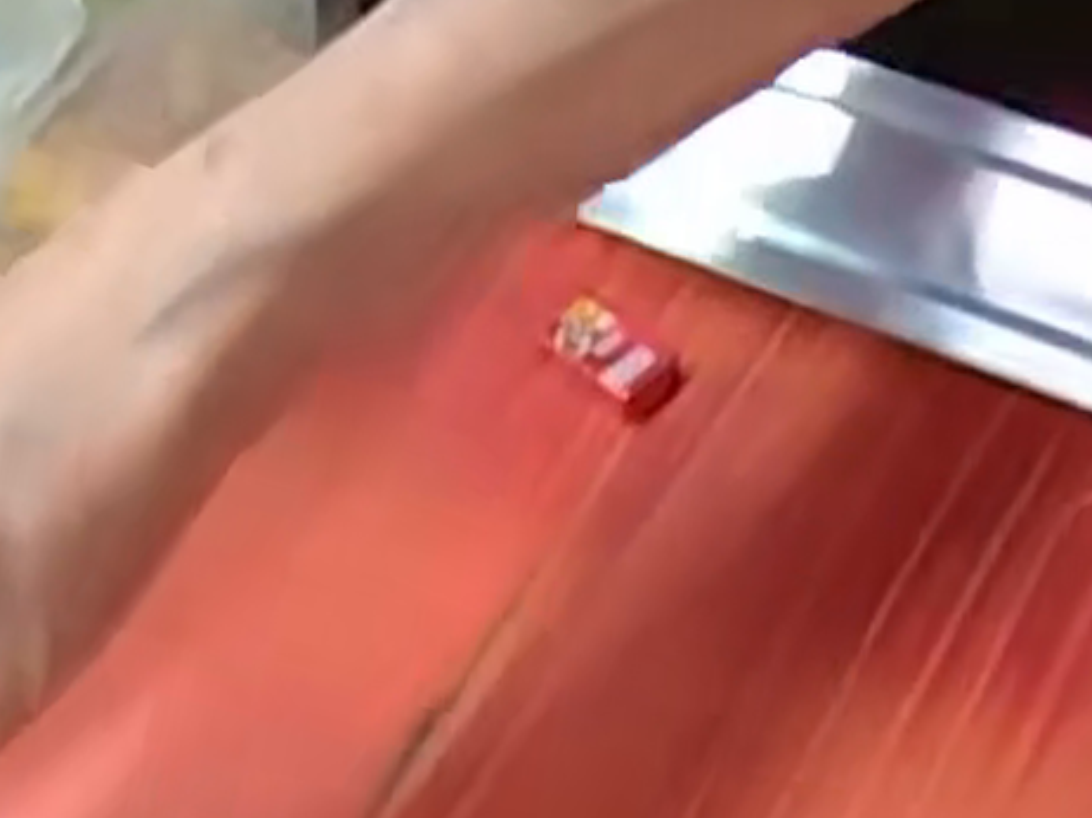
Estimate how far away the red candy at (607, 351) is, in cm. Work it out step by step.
Endpoints: (562, 309), (667, 402)
True size ~ 2.8 cm
Size in pixels = sqrt((667 - 562)**2 + (402 - 309)**2) = 140 px
Focal length ~ 1890 px
Distance = focal length * true size / size in pixels = 1890 * 2.8 / 140 = 37.8 cm
